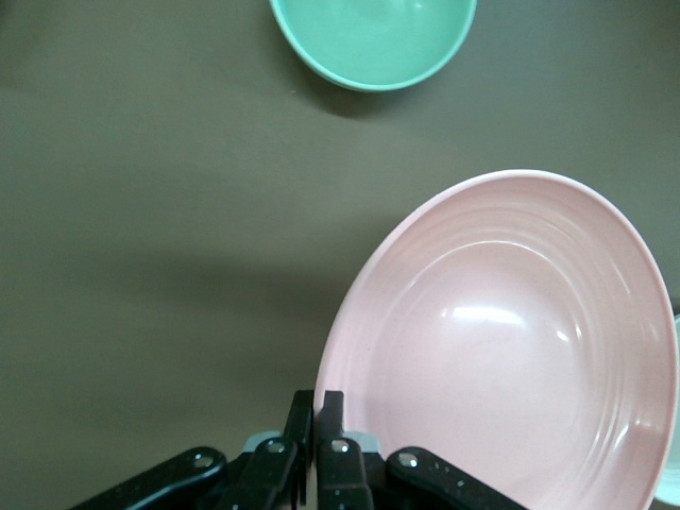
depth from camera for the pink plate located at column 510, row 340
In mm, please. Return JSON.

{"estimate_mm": 191}

